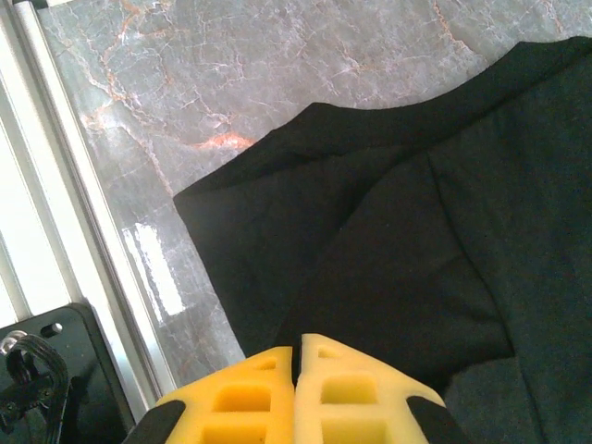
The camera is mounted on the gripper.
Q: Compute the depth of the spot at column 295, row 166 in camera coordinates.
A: 19.7 centimeters.
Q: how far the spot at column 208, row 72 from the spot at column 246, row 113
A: 3.1 centimeters.
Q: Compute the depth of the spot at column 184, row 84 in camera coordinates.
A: 20.1 centimeters.
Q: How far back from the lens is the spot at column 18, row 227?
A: 19.0 centimeters.
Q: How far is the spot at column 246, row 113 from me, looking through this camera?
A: 20.3 centimeters.
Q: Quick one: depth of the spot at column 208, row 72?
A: 20.1 centimeters.
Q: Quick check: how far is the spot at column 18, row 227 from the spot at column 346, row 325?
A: 18.6 centimeters.
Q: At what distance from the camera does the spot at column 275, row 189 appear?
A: 19.4 centimeters.
